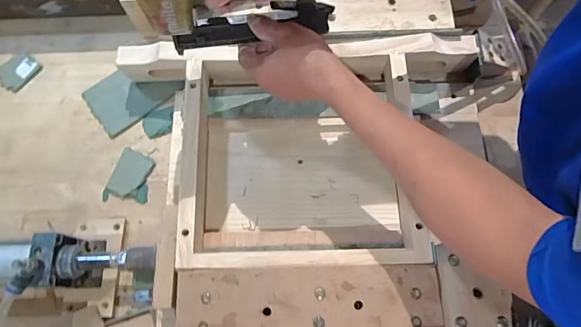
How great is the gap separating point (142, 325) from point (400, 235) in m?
0.339

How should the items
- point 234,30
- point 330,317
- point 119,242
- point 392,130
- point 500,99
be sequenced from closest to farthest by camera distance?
point 392,130 → point 330,317 → point 234,30 → point 119,242 → point 500,99

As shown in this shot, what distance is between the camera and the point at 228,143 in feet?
1.796

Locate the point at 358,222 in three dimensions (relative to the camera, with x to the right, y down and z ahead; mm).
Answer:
(88, 76, 503)

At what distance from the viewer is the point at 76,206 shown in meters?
0.540

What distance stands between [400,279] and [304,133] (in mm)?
230

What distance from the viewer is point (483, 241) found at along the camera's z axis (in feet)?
1.000

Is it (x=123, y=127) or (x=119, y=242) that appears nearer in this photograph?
(x=119, y=242)

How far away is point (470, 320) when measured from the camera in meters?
0.399

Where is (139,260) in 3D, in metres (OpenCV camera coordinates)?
(-0.175, 0.112, 0.457)

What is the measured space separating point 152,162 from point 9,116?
230mm

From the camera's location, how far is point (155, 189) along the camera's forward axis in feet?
1.793

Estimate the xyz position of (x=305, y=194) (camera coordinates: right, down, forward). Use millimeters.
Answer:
(20, 41, 521)

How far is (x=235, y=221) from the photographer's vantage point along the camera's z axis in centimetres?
50.9

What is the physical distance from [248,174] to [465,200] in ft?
0.964

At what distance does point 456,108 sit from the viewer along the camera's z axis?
1.802 ft

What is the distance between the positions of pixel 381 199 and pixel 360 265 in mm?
109

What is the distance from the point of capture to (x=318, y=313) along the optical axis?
0.419m

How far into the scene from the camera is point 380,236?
49.3 cm

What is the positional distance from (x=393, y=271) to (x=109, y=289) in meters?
0.350

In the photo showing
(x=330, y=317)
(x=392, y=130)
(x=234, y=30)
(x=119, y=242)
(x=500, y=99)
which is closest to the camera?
(x=392, y=130)

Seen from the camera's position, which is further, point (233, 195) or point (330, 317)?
point (233, 195)

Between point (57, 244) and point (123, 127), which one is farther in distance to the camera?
point (123, 127)
